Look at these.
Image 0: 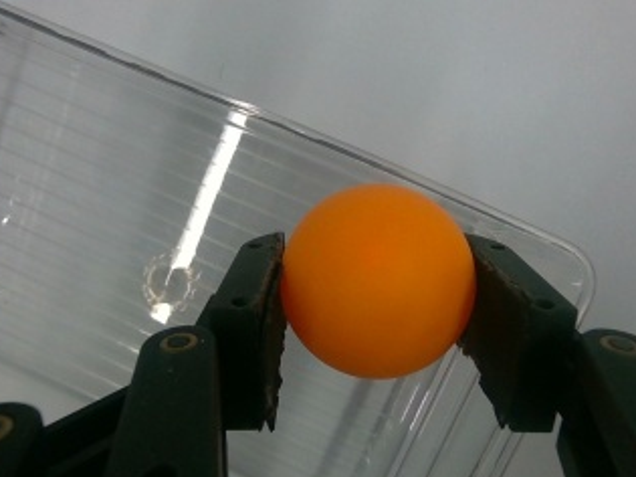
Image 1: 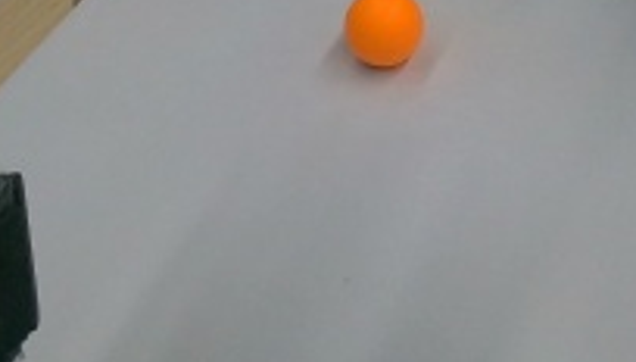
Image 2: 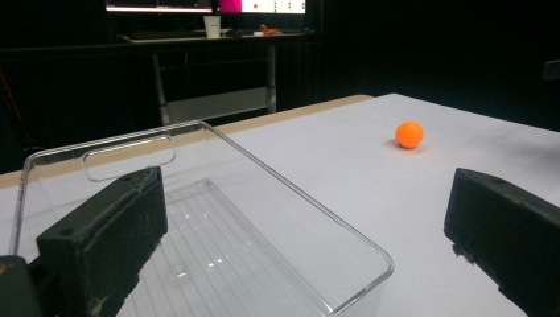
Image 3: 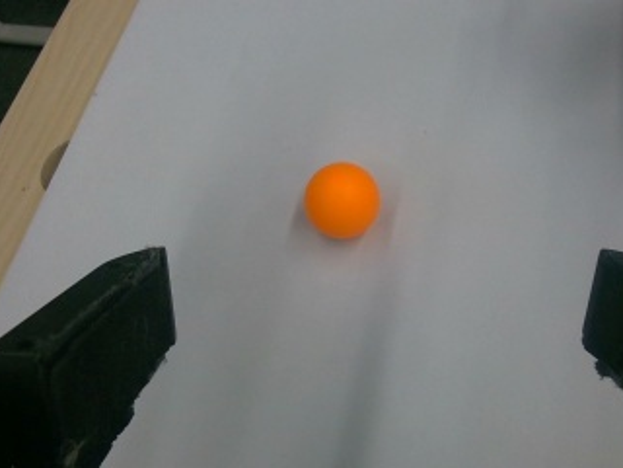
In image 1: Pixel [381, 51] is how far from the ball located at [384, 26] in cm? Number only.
1.2
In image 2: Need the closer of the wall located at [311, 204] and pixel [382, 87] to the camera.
wall located at [311, 204]
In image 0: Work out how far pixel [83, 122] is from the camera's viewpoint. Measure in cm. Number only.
20.5
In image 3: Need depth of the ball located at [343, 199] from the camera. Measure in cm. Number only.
21.3
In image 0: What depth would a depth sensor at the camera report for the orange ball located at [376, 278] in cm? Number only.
7.1
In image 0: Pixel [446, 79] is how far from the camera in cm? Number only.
17.9
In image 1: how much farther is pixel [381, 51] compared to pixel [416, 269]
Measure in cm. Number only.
4.6
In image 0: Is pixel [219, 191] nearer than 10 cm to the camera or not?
No.
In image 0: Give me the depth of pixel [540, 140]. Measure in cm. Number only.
17.5
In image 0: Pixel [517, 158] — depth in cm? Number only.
17.7
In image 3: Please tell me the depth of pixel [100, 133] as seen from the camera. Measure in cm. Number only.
32.3
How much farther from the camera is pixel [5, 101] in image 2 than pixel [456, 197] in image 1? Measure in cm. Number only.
88.7
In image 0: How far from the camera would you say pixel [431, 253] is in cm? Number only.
7.4
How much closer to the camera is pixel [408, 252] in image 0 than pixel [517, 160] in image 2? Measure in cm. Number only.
34.1
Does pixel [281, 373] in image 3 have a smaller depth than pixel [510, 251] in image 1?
Yes.
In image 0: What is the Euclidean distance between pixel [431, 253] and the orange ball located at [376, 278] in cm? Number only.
1.1
